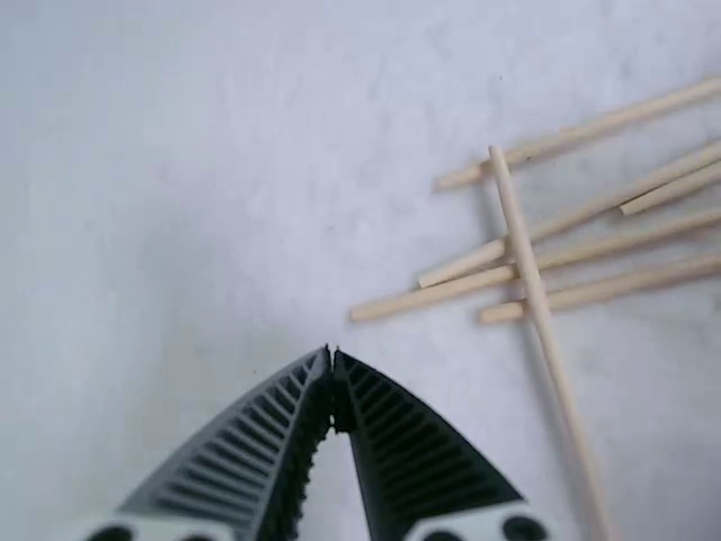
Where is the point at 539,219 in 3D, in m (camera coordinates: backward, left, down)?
(-0.166, -0.058, -0.017)

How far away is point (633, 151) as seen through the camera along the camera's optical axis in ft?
0.531

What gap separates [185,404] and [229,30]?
15.6 centimetres

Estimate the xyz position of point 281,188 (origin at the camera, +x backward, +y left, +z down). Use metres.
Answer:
(-0.195, 0.031, -0.032)

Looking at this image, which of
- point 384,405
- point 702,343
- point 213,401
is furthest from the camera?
point 213,401

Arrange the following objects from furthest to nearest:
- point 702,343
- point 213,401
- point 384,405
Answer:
point 213,401 > point 702,343 > point 384,405

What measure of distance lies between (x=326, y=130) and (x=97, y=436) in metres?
0.145

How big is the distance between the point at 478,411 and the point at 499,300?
0.117 ft

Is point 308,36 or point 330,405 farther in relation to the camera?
point 308,36

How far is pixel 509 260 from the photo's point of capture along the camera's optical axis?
164mm

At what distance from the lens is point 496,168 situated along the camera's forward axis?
170mm

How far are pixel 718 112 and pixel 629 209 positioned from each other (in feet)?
0.139

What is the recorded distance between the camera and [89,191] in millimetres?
222

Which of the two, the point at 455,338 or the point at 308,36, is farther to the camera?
the point at 308,36

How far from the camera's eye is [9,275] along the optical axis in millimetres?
224

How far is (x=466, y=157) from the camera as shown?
0.580ft

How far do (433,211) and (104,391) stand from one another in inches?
5.60

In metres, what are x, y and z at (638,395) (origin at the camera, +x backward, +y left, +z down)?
(-0.145, -0.079, 0.035)

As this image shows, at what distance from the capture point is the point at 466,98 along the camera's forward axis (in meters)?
0.182

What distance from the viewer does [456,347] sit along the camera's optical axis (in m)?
0.162

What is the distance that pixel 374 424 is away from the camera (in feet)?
0.335

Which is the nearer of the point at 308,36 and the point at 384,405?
the point at 384,405

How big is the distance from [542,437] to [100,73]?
0.784 feet
